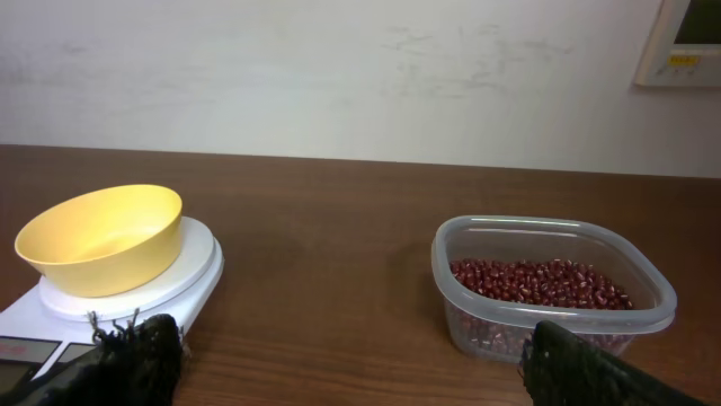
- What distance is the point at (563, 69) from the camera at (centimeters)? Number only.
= 53.0
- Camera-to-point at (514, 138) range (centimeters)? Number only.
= 58.6
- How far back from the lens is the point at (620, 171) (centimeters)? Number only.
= 59.3
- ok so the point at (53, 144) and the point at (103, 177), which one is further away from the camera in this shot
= point at (53, 144)
